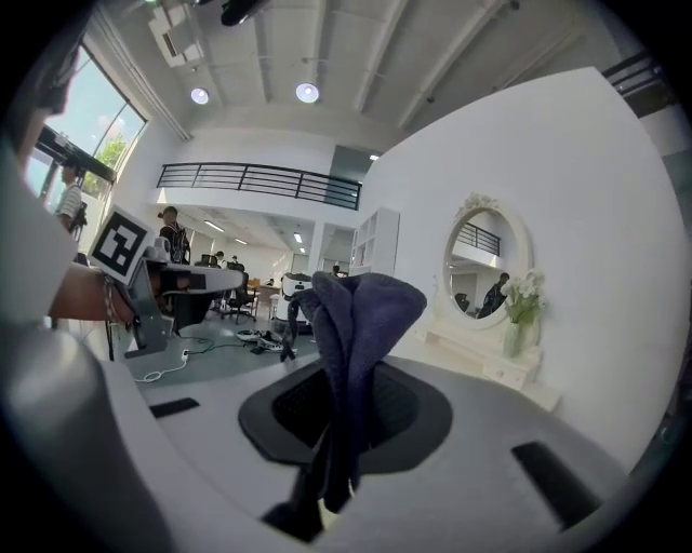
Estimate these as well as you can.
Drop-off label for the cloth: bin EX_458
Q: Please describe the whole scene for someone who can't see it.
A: This is a wide fisheye view of a bright, high-ceilinged indoor space with white walls and an upper level. A dark cloth is held up close to the camera, with a mirror and a vase of flowers on the right. People, chairs and desks can be seen further back on the left and in the middle.
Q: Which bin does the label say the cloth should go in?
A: Bin EX_458
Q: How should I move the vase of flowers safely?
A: Grip the body of the vase firmly and keep it upright so that it doesn't tip or crush the flowers.
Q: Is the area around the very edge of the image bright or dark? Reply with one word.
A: Dark
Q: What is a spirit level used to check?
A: Whether a surface is level or upright
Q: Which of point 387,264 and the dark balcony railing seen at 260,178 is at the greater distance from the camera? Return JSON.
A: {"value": "dark balcony railing seen at 260,178"}
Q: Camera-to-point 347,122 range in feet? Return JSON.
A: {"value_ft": 12.2}
